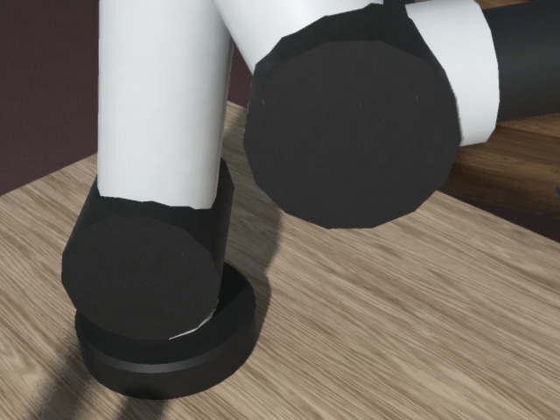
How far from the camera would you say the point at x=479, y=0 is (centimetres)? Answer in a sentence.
Along the camera's viewing axis, the point at x=479, y=0 is 189.4cm out.
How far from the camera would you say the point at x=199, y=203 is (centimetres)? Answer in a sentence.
Along the camera's viewing axis, the point at x=199, y=203 is 49.5cm out.
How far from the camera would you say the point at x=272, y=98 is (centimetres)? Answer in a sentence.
Along the camera's viewing axis, the point at x=272, y=98 is 35.6cm out.
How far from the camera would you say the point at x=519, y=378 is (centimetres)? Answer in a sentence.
Along the camera's viewing axis, the point at x=519, y=378 is 55.2cm out.
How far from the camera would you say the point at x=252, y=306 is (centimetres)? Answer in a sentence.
Along the camera's viewing axis, the point at x=252, y=306 is 57.4cm out.
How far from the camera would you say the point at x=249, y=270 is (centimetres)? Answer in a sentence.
Along the camera's viewing axis, the point at x=249, y=270 is 66.3cm out.
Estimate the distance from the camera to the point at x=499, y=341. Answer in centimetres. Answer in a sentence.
The distance from the camera to the point at x=499, y=341 comes out to 58.3cm.
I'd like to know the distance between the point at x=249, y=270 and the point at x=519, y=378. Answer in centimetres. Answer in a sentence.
distance from the point at x=249, y=270 to the point at x=519, y=378 is roughly 23.8cm
